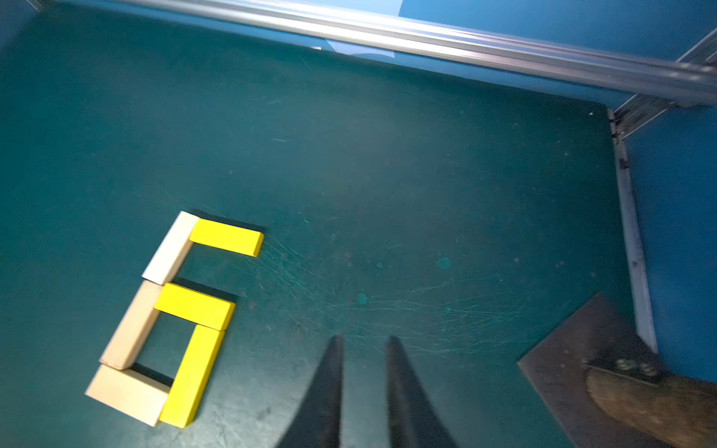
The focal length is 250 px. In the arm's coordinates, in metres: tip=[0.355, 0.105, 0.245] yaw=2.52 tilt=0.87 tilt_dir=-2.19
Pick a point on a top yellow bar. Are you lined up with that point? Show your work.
Top yellow bar: at (213, 234)
Going straight down, the gripper lands at: (359, 340)
Gap right in the picture ≈ -0.200 m
Gap up in the picture ≈ 0.121 m
Picture right, in the arm's axes = (cos(yaw), sin(yaw)) = (cos(2.52), sin(2.52)) = (-0.813, 0.582)
Picture up, in the arm's axes = (-sin(yaw), cos(yaw)) = (-0.582, -0.813)
Move = gap right × picture right + gap up × picture up = -0.200 × (-0.813, 0.582) + 0.121 × (-0.582, -0.813) = (0.092, -0.215) m
Target = tip + move = (0.355, 0.105) + (0.092, -0.215) = (0.447, -0.110) m
Distance to move = √(0.092² + (-0.215)²) = 0.234 m
Lined up (within 0.02 m)? 0.234 ≥ 0.02, so no
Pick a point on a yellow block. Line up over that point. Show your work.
Yellow block: at (205, 342)
Going straight down, the gripper lands at: (359, 340)
Gap right in the picture ≈ -0.184 m
Gap up in the picture ≈ -0.004 m
Picture right, in the arm's axes = (cos(yaw), sin(yaw)) = (cos(2.52), sin(2.52)) = (-0.813, 0.582)
Picture up, in the arm's axes = (-sin(yaw), cos(yaw)) = (-0.582, -0.813)
Move = gap right × picture right + gap up × picture up = -0.184 × (-0.813, 0.582) + (-0.004) × (-0.582, -0.813) = (0.152, -0.104) m
Target = tip + move = (0.355, 0.105) + (0.152, -0.104) = (0.507, 0.001) m
Distance to move = √(0.152² + (-0.104)²) = 0.184 m
Already lined up (within 0.02 m)? 0.184 ≥ 0.02, so no
